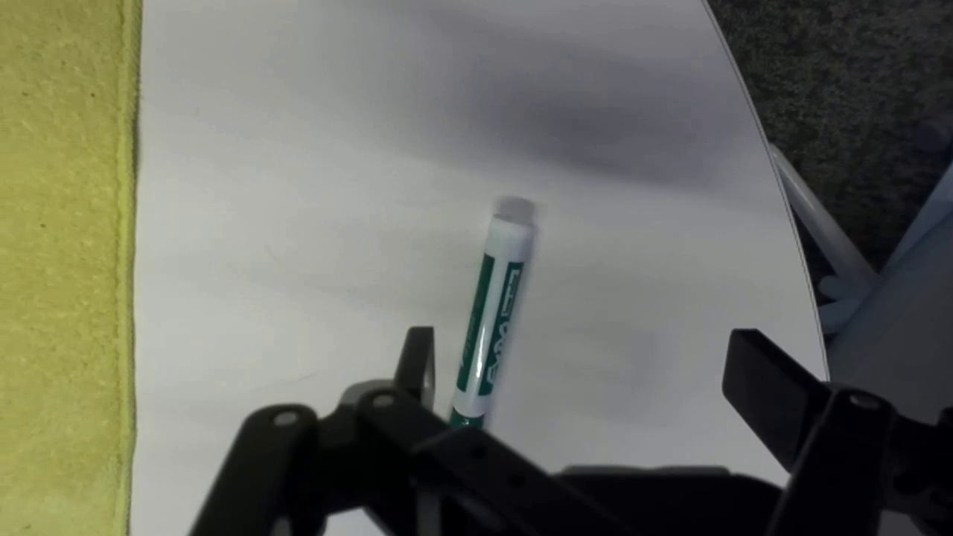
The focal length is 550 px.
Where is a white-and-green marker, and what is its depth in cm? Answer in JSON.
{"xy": [491, 321], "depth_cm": 24.2}
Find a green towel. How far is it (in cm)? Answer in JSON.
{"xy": [63, 269], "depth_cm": 23.2}
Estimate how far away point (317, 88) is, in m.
0.224
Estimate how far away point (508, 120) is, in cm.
23.5
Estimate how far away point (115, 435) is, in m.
0.257
